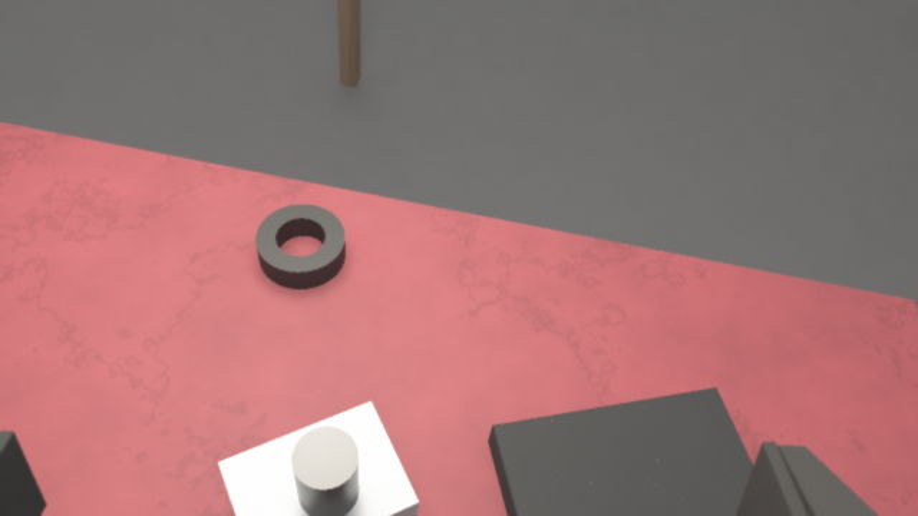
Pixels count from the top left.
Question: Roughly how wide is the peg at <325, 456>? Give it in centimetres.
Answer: 2.9cm

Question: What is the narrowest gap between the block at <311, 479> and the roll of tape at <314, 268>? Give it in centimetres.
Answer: 11.7cm

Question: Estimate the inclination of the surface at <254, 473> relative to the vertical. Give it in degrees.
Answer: 90 deg

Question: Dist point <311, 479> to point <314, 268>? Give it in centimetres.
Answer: 18.5cm

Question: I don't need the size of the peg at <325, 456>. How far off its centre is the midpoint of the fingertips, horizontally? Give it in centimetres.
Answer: 9.4cm

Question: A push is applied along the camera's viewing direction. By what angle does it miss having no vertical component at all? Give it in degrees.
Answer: 52 deg

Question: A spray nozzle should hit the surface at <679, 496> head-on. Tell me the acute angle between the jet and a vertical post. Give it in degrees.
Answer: 0 deg

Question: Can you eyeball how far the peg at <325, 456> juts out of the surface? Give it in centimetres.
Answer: 3.8cm

